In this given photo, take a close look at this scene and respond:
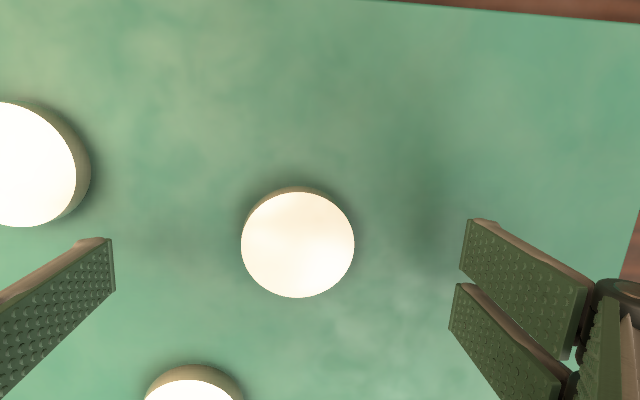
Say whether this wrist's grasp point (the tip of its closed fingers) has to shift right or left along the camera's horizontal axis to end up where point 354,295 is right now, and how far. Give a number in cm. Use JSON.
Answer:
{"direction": "right", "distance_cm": 3.4}

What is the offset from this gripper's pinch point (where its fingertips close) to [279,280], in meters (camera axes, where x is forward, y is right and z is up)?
(0.019, -0.008, -0.009)

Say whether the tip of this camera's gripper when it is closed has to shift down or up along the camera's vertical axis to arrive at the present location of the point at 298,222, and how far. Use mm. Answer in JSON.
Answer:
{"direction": "up", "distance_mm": 22}

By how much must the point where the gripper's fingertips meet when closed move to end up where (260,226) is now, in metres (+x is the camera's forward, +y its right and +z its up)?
(0.011, -0.017, 0.020)

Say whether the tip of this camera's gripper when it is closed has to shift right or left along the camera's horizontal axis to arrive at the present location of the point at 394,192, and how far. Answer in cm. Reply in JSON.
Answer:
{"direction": "right", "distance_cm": 5.5}

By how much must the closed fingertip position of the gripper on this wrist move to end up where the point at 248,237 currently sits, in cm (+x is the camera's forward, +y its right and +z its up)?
(1.3, -2.4, 1.4)

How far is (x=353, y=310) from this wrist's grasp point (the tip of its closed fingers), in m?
0.064

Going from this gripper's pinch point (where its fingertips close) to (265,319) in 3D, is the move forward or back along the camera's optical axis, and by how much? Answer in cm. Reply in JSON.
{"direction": "forward", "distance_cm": 4.2}

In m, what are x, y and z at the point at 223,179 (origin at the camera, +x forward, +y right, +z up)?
(0.190, -0.052, 0.011)

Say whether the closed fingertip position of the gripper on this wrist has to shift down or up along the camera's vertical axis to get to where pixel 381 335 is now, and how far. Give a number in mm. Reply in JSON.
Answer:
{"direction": "down", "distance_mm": 50}

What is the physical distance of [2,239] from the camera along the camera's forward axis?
0.629 ft

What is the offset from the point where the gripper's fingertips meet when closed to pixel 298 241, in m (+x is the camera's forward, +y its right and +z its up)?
(0.014, 0.002, 0.012)

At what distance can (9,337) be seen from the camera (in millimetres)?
106

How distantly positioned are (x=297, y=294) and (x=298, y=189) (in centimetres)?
5.8

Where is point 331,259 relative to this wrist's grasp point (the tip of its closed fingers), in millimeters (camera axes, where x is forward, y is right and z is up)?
(18, 20, 2)

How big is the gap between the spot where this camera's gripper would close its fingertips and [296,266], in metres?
0.018

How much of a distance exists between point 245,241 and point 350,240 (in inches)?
2.17

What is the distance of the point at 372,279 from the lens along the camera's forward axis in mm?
211

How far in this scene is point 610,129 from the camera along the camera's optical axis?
0.644ft

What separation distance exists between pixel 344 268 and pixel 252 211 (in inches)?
2.29
